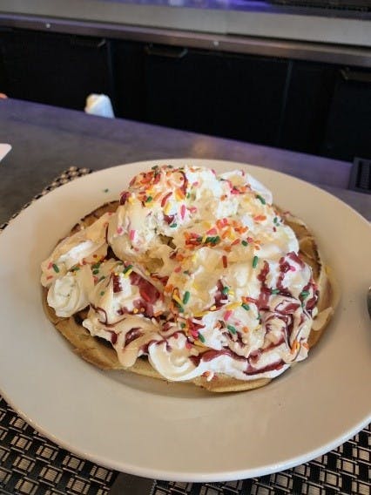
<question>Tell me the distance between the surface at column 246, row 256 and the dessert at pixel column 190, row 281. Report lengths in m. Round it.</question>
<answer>0.04 metres</answer>
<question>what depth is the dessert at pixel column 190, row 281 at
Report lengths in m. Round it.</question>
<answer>0.45 metres</answer>
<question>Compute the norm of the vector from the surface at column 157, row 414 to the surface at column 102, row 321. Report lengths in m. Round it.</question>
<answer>0.08 metres</answer>
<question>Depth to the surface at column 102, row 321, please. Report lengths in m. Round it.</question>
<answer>0.45 metres</answer>
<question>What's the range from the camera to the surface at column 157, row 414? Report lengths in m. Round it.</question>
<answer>0.41 metres</answer>
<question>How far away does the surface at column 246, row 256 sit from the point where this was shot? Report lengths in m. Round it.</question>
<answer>0.45 metres</answer>
